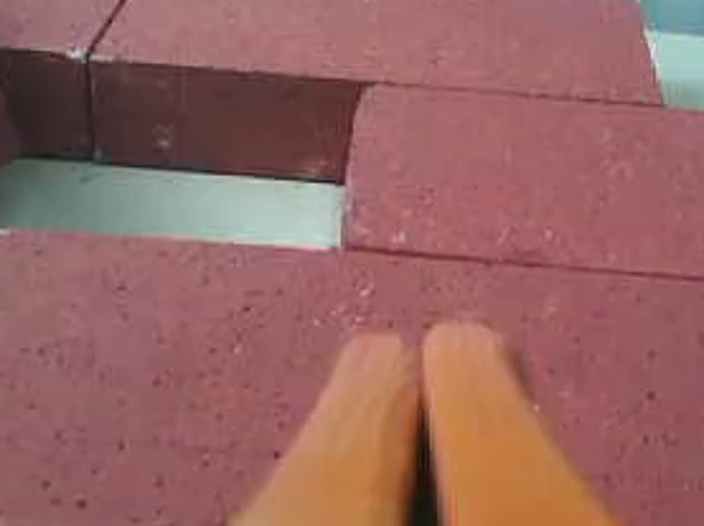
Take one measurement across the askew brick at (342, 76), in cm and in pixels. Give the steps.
Physical size ~ 23.1 cm
Edge pixels: (94, 56), (657, 102)
Size in pixels = sqrt((657 - 94)**2 + (102 - 56)**2) = 565 px
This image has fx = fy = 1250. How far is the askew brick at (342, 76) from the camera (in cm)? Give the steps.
Distance = focal length * physical size / size in pixels = 1250 * 23.1 / 565 = 51.1 cm
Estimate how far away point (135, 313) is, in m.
0.368
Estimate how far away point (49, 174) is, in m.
0.524
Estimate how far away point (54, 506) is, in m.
0.305
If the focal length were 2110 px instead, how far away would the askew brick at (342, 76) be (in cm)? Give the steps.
Distance = focal length * physical size / size in pixels = 2110 * 23.1 / 565 = 86.3 cm
